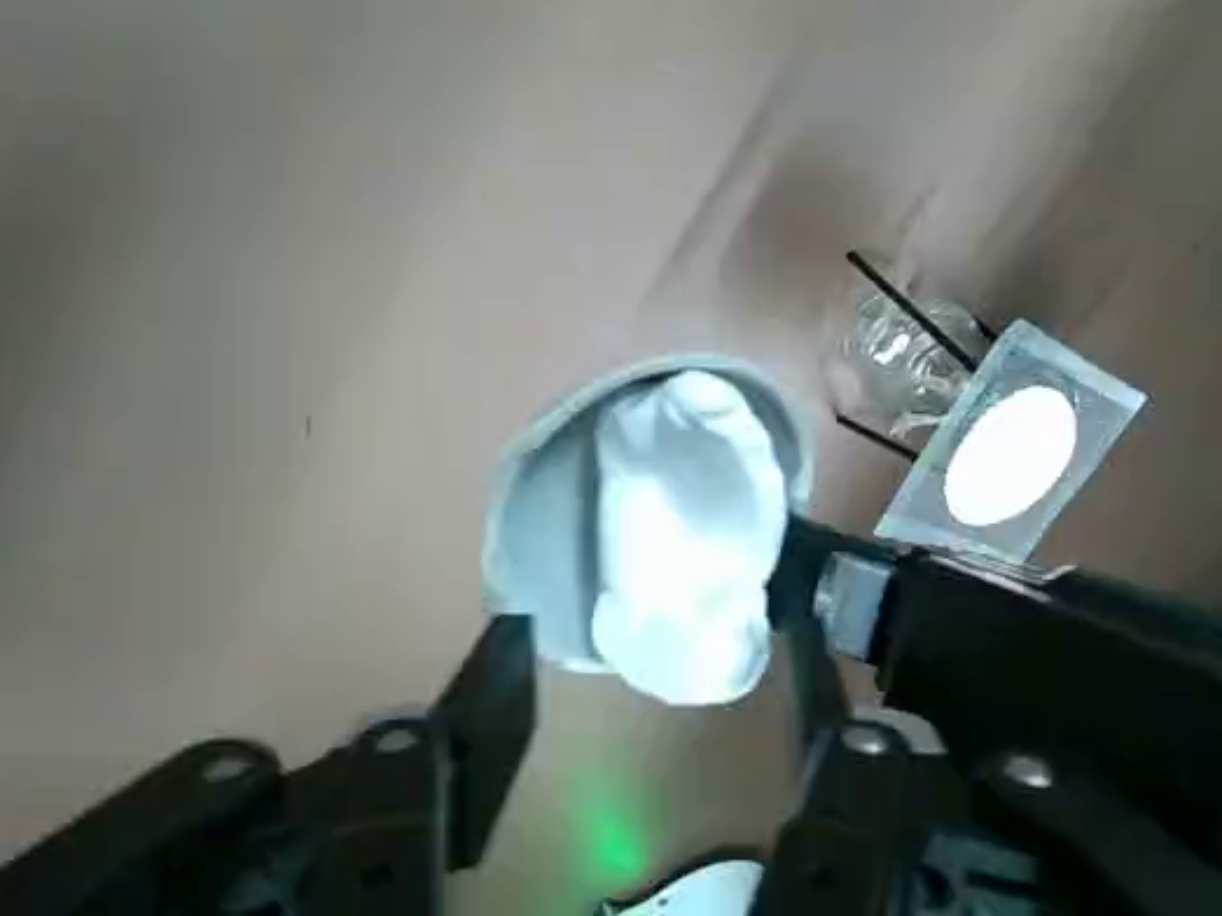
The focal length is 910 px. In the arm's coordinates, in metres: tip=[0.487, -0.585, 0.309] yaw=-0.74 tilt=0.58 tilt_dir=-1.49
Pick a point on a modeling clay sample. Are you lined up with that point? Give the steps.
Modeling clay sample: at (685, 533)
Where the gripper would land: (597, 545)
Error right in the image ≈ 0.015 m
Error up in the image ≈ 0.006 m
Image right, in the arm's axes = (cos(yaw), sin(yaw)) = (cos(-0.74), sin(-0.74)) = (0.738, -0.674)
Image up, in the arm's axes = (-sin(yaw), cos(yaw)) = (0.674, 0.738)
Move = error right * image right + error up * image up = 0.015 * (0.738, -0.674) + 0.006 * (0.674, 0.738) = (0.015, -0.006) m
Goal = tip + move = (0.487, -0.585) + (0.015, -0.006) = (0.502, -0.591) m
Length of the move = sqrt(0.015^2 + (-0.006)^2) = 0.016 m
Lined up (within 0.02 m)? 0.016 < 0.02, so yes
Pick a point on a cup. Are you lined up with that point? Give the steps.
Cup: at (531, 473)
Where the gripper would land: (597, 545)
Error right in the image ≈ -0.007 m
Error up in the image ≈ 0.010 m
Image right, in the arm's axes = (cos(yaw), sin(yaw)) = (cos(-0.74), sin(-0.74)) = (0.738, -0.674)
Image up, in the arm's axes = (-sin(yaw), cos(yaw)) = (0.674, 0.738)
Move = error right * image right + error up * image up = -0.007 * (0.738, -0.674) + 0.010 * (0.674, 0.738) = (0.002, 0.012) m
Goal = tip + move = (0.487, -0.585) + (0.002, 0.012) = (0.489, -0.573) m
Length of the move = sqrt(0.002^2 + 0.012^2) = 0.012 m
Lined up (within 0.02 m)? 0.012 < 0.02, so yes
